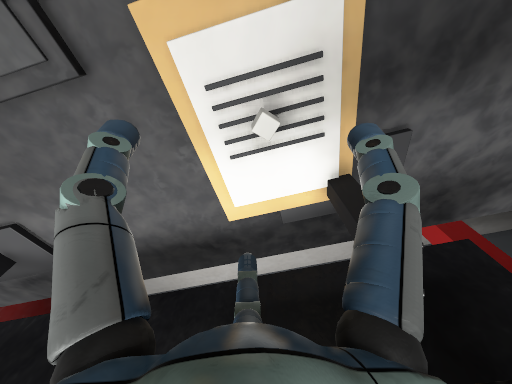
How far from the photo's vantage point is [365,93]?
0.321 m

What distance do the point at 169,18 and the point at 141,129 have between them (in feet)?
0.588

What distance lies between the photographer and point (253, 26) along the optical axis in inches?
9.61

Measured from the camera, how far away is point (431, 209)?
499 mm

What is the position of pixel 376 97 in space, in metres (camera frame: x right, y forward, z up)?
(0.215, 0.326, 0.169)

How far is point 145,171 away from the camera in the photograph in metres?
0.390

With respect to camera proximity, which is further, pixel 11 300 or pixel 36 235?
pixel 11 300

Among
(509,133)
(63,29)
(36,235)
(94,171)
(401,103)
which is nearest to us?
(94,171)

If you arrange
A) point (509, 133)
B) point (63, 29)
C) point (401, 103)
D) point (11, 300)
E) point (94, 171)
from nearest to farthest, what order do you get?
point (94, 171), point (63, 29), point (401, 103), point (509, 133), point (11, 300)

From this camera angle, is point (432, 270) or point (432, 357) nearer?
point (432, 357)

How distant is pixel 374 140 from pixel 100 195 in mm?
120

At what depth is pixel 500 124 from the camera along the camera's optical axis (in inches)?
14.44

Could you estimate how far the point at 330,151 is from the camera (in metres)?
0.356

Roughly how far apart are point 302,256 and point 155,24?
204.4 cm

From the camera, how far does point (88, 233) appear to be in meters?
0.052

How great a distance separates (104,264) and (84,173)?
38 mm

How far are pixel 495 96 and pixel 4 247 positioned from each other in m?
1.154

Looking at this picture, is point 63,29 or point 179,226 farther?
point 179,226

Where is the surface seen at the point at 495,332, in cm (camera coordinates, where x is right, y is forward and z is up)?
(44.9, 34.2, -26.3)

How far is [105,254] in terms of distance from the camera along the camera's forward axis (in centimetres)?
5.0

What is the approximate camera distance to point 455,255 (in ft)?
1.508

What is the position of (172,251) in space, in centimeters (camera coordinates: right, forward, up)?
(-25.2, 55.1, -17.9)

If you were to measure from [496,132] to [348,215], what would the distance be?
1.233ft
